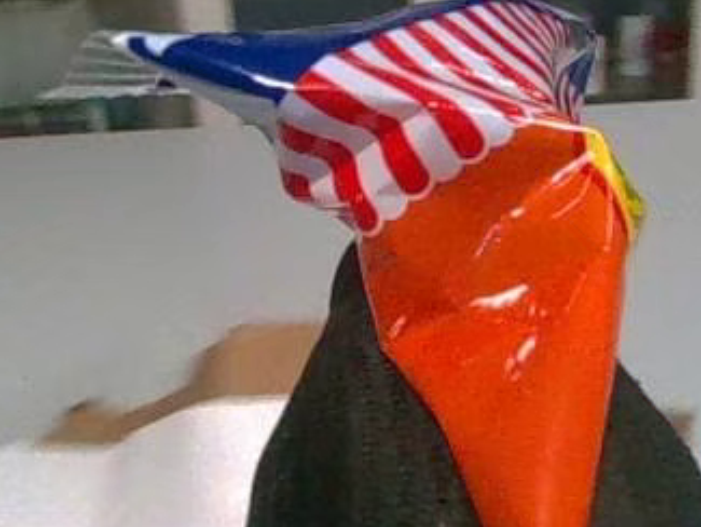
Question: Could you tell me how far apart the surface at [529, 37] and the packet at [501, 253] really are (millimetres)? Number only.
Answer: 32

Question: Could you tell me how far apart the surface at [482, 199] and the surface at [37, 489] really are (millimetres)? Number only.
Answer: 291

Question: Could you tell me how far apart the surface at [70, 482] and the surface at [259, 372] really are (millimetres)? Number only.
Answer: 77

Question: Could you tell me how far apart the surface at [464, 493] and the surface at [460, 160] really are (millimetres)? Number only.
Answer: 25

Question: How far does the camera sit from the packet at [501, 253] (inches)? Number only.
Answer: 2.7

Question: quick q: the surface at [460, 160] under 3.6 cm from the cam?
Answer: No.

